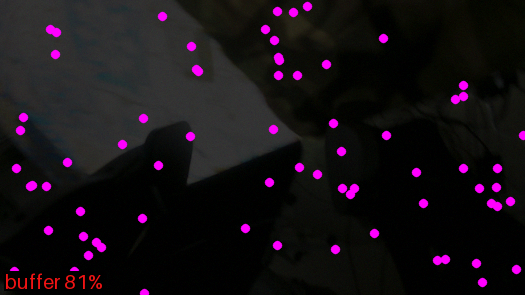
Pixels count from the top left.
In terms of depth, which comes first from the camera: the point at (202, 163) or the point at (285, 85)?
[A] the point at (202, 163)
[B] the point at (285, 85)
[B] the point at (285, 85)
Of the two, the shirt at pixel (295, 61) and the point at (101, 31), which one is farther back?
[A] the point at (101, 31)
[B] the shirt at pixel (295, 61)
[A] the point at (101, 31)
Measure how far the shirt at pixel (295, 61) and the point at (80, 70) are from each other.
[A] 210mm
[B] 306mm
[A] 210mm
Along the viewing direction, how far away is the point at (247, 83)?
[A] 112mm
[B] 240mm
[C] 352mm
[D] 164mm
[D] 164mm
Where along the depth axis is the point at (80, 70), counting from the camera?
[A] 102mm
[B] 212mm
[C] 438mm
[B] 212mm
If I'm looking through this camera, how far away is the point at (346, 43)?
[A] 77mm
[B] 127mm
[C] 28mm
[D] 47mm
[B] 127mm
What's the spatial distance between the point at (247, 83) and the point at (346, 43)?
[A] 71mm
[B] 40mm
[A] 71mm
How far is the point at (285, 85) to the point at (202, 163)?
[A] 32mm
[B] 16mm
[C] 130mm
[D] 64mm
[C] 130mm
